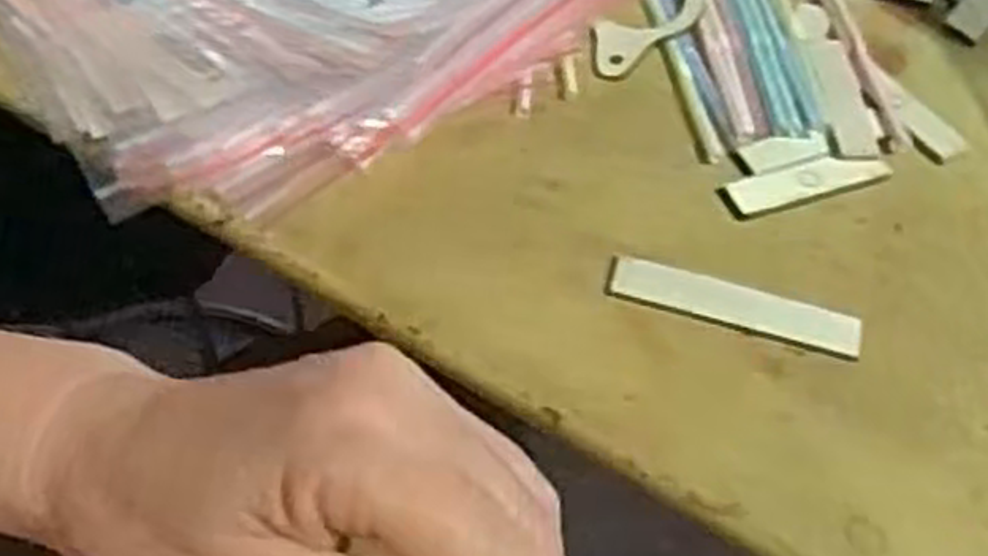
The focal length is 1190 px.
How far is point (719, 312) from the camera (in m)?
0.378
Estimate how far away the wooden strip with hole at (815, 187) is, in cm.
41.9
